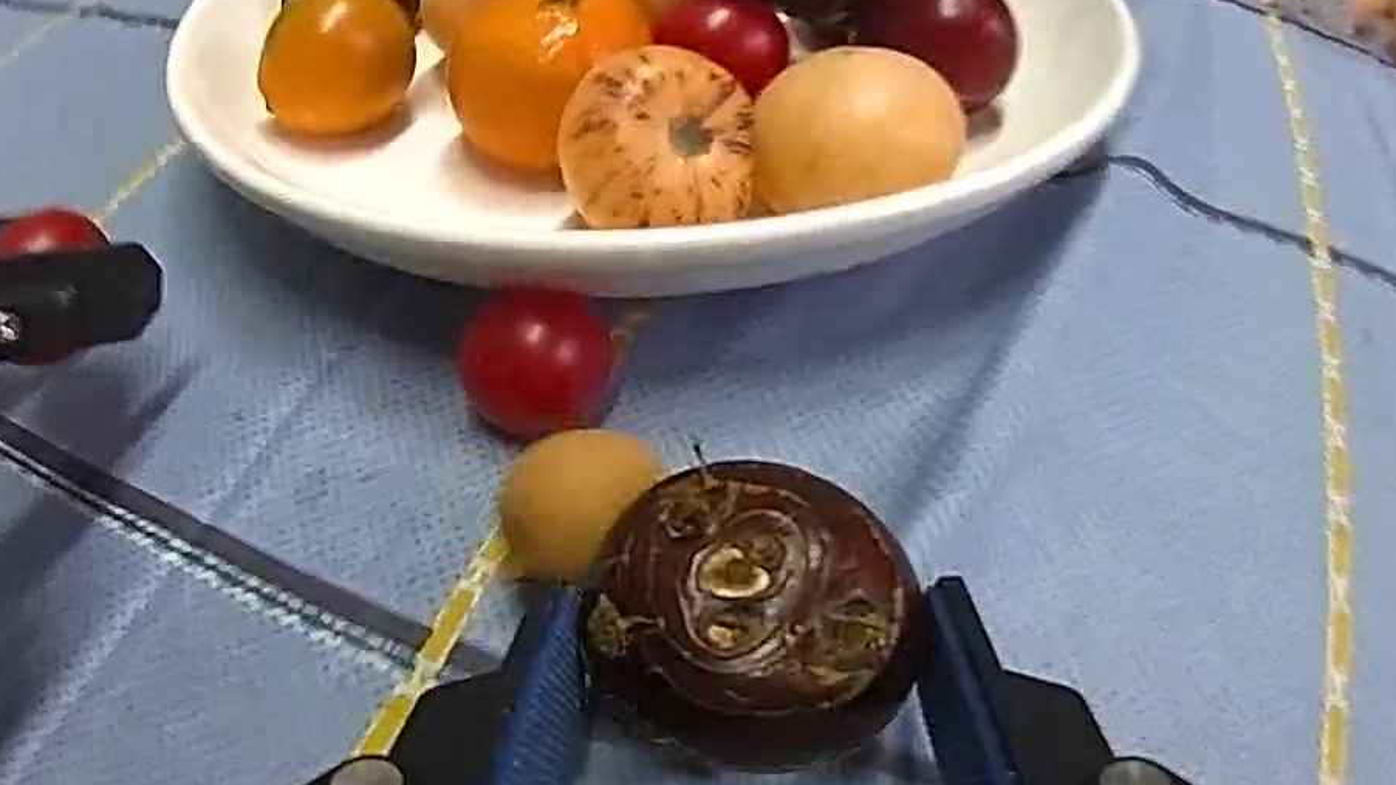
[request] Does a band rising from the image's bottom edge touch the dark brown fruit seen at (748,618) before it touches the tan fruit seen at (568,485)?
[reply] Yes
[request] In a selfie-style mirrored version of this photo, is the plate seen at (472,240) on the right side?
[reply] Yes
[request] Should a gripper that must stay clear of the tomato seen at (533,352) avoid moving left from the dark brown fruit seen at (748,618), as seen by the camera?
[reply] Yes
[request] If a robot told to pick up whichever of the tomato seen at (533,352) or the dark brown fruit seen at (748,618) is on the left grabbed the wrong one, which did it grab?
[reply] The dark brown fruit
